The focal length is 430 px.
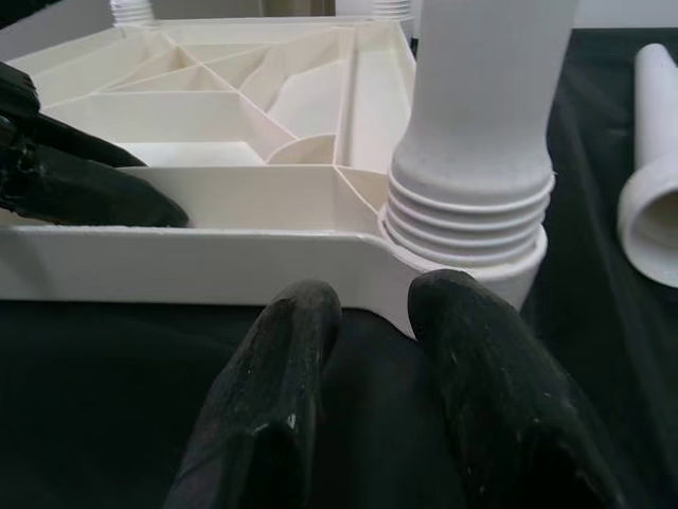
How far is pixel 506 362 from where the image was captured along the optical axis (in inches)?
2.51

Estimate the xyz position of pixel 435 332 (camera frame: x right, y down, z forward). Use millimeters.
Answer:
(18, 15, 78)

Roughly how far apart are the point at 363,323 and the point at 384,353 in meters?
0.013

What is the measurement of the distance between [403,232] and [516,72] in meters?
0.049

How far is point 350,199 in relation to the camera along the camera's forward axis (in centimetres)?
14.9

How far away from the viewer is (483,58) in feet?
0.295

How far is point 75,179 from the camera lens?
0.475 ft

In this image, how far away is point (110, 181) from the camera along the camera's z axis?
0.498 feet

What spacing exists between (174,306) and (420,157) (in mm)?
106

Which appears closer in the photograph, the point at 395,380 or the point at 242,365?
the point at 242,365

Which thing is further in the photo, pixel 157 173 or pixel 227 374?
pixel 157 173

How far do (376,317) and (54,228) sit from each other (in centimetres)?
10.6

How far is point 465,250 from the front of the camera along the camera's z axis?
113mm

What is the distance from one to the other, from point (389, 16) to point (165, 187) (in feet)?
1.137

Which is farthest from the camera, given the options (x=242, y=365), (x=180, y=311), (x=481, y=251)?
(x=180, y=311)

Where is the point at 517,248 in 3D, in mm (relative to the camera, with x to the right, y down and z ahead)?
(48, 0, 115)

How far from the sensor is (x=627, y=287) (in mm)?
150

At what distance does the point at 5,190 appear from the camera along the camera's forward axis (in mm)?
136

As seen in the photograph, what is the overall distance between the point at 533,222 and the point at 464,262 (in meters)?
0.020

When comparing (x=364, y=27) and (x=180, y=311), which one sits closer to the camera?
(x=180, y=311)

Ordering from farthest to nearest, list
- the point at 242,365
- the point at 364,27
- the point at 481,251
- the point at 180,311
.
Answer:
the point at 364,27 > the point at 180,311 > the point at 481,251 > the point at 242,365

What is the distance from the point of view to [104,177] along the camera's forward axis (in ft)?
0.496

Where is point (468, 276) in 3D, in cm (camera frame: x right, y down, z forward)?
(3.1, 0.6, 10.1)
